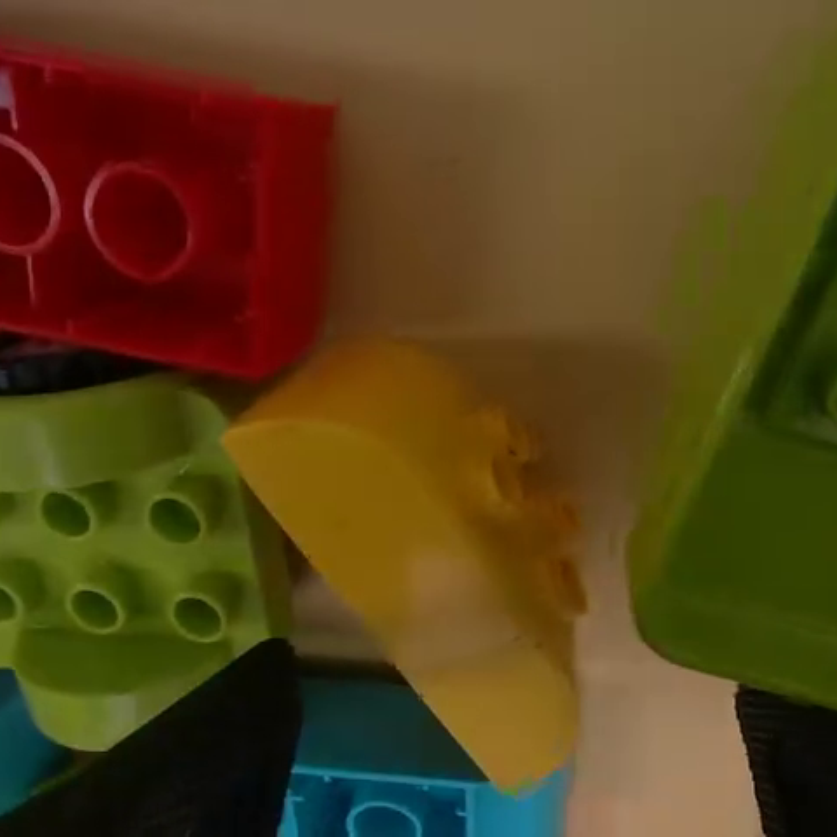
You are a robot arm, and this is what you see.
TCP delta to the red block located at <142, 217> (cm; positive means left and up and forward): 5, 6, 1
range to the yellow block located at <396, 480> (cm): 8
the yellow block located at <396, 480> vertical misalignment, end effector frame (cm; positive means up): 3
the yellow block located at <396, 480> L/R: left
